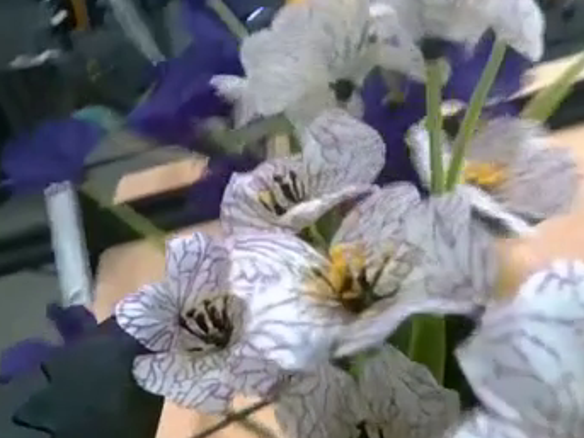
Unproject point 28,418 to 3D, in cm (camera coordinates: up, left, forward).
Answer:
(-2.2, 2.9, 5.8)

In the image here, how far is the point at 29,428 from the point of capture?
5.6 cm

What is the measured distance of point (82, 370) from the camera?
0.07m

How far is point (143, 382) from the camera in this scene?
0.263 feet

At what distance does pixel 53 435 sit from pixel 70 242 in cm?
55.9

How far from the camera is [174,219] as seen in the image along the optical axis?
25.30 inches

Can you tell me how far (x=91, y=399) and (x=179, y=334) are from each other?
0.90 inches

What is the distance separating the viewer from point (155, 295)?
0.09 metres

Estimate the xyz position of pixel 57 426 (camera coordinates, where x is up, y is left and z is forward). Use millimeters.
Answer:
(-23, 26, 58)

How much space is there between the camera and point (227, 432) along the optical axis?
399 mm

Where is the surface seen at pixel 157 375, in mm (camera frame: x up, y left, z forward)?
(-23, 20, 80)

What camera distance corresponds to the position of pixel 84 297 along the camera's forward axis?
565 millimetres

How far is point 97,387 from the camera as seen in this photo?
0.225ft

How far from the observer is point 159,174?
0.77 metres
